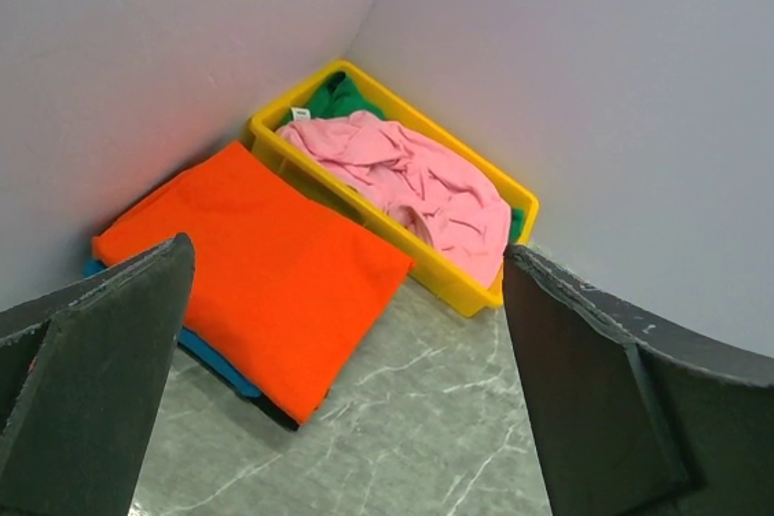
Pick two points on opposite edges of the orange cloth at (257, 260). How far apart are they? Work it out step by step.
Physical size: about 24.3 cm
Edges: (164, 184), (357, 343)
Apparent size = sqrt((357 - 164)^2 + (343 - 184)^2) = 250 px
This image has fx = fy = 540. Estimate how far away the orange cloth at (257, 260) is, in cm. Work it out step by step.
Depth = focal length * physical size / apparent size = 540 * 24.3 / 250 = 52.5 cm
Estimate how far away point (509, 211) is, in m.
0.759
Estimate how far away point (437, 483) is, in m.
0.510
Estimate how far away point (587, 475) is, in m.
0.091
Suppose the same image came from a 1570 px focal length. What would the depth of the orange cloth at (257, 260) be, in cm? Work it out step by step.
Depth = focal length * physical size / apparent size = 1570 * 24.3 / 250 = 152.6 cm
